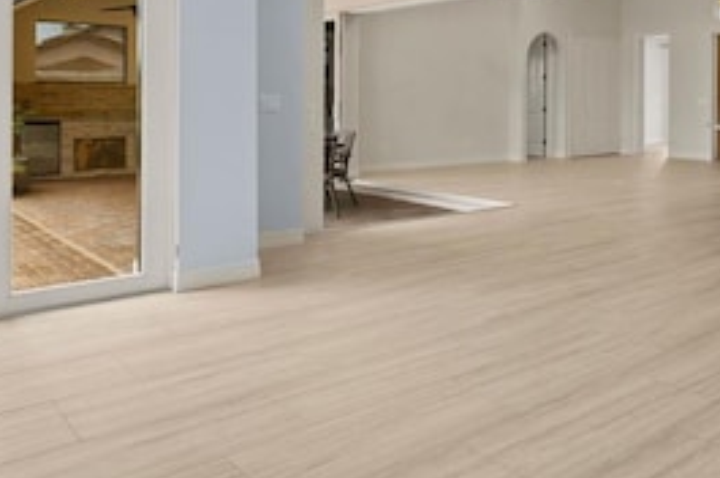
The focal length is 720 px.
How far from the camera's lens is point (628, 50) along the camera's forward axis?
533 inches

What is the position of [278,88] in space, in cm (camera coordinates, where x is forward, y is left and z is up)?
(645, 65, 131)

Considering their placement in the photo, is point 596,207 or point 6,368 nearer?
point 6,368

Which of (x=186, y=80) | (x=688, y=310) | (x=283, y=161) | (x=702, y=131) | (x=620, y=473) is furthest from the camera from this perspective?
(x=702, y=131)

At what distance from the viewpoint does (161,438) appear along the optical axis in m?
3.08

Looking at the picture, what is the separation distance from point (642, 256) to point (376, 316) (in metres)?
2.25

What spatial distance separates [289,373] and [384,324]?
2.49 ft

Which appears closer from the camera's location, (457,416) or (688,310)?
(457,416)

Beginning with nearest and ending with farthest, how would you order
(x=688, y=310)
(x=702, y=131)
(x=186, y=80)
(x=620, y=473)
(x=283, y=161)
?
1. (x=620, y=473)
2. (x=688, y=310)
3. (x=186, y=80)
4. (x=283, y=161)
5. (x=702, y=131)

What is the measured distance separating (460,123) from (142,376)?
9566mm

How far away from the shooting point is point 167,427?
317 cm

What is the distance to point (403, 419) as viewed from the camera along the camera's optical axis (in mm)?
3001

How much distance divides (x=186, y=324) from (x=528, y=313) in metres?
1.89

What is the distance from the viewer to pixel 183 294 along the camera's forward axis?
5.16m

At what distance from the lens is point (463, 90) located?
1248 cm

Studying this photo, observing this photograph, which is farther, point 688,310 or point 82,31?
point 82,31

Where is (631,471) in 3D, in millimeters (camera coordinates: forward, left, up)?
(2403, -901, -761)

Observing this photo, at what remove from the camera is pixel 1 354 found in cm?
421

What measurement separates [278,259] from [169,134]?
1431 millimetres

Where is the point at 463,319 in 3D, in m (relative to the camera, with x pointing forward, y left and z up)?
(4.18, -0.60, -0.44)

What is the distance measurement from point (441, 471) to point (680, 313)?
6.70 ft

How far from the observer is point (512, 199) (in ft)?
28.2

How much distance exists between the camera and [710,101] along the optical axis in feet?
39.6
